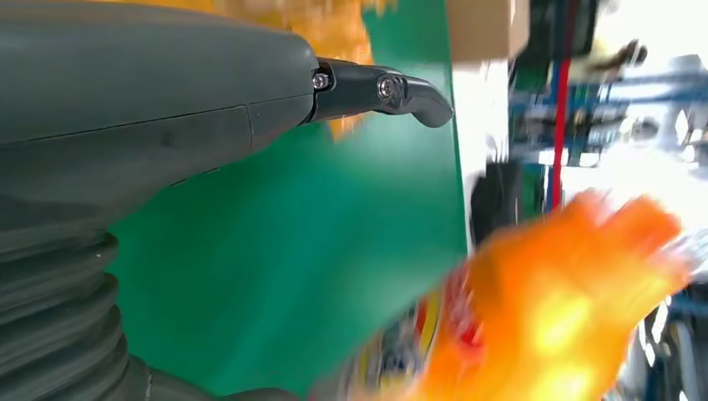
depth of point column 144, row 218 Answer: 27.5 centimeters
Tell me the distance from the viewpoint to point column 327, row 48. Answer: 40.8 centimeters
Please determine how far apart point column 144, row 218 and point column 327, row 48 are. Answer: 26.5 centimeters
